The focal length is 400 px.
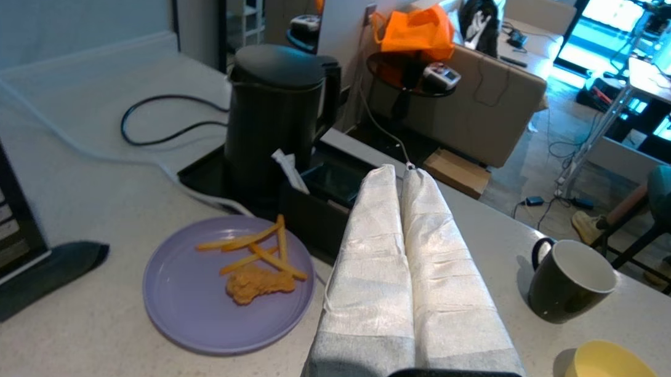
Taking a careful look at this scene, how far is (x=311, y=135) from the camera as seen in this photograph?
0.56 m

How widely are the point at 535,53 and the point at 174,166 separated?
318.4cm

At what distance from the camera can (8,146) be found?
603 mm

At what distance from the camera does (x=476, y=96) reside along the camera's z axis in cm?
199.3

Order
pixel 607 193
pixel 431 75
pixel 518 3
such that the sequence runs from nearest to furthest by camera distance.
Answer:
pixel 431 75
pixel 607 193
pixel 518 3

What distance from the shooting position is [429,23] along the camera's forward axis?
6.040ft

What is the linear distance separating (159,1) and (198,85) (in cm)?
20.9

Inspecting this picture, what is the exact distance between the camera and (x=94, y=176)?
590 mm

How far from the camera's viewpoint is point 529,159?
261.2 centimetres

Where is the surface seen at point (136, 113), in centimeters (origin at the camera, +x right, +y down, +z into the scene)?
(-35.4, -13.3, 73.1)

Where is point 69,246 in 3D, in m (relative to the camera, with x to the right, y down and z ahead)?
(-0.304, 0.067, 0.466)

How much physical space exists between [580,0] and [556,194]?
2.59 metres

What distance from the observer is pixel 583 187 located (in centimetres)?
249.2

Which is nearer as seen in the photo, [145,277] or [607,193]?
[145,277]

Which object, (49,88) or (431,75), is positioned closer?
(49,88)

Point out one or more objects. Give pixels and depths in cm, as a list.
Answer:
- mug (569,281): 47.9 cm

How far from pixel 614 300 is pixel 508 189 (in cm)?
181.7

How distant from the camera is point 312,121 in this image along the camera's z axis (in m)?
0.54
